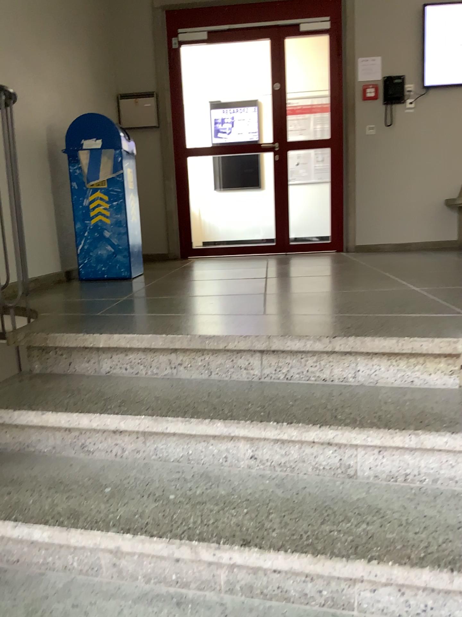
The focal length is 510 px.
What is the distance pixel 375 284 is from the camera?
8.73 ft

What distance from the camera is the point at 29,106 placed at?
3.11 meters

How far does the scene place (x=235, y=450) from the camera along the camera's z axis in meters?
1.47

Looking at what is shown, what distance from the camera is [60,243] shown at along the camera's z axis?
3.51 m

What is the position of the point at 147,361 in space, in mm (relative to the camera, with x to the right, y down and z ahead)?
(-295, 212, 1812)

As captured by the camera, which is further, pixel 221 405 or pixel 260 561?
pixel 221 405

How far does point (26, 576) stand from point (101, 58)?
14.6ft

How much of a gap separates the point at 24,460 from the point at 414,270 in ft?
8.26

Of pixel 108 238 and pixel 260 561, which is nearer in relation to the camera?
pixel 260 561

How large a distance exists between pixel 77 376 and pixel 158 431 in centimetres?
47

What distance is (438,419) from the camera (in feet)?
4.50

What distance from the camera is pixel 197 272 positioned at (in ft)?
11.9

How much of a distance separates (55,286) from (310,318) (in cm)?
193

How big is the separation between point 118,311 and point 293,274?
1.30 meters

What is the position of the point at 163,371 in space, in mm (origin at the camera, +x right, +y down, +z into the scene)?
(-231, 242, 1783)

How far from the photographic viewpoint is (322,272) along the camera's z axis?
323 centimetres

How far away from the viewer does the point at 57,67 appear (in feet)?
11.8

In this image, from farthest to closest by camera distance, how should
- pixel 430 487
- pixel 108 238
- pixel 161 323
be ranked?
pixel 108 238, pixel 161 323, pixel 430 487

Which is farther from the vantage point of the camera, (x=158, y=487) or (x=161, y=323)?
(x=161, y=323)

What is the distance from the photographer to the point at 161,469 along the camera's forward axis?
1.46 m

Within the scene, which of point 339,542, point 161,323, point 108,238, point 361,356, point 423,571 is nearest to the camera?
point 423,571

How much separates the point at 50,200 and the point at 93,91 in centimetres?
148

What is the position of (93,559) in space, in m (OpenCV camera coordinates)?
(-0.34, 0.64, 1.28)
